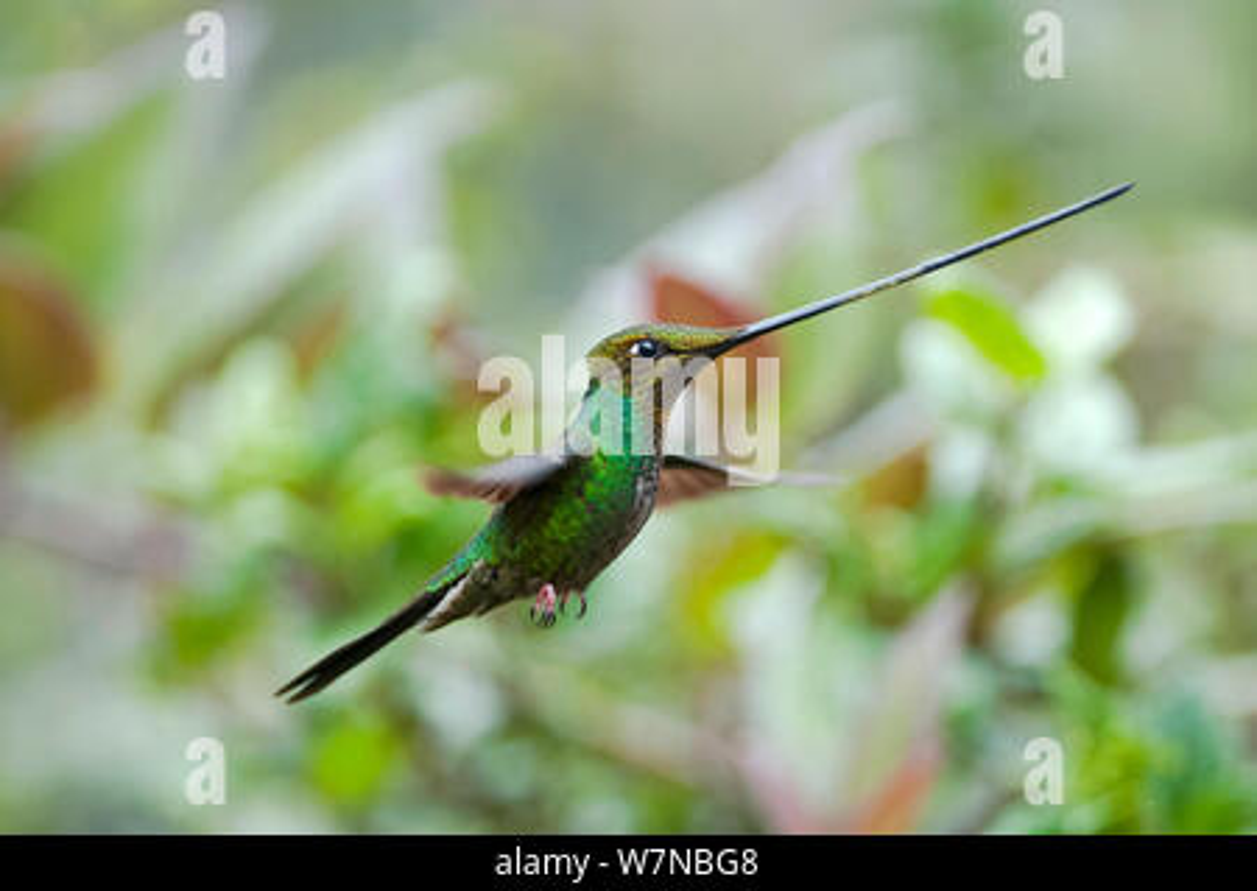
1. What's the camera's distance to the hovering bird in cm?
roughly 53.7 centimetres
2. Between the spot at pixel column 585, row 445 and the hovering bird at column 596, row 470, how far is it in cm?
roughly 0.6 centimetres
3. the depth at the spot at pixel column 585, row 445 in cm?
roughly 53.9 centimetres
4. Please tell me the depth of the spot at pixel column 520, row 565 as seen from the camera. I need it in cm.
roughly 55.0 centimetres
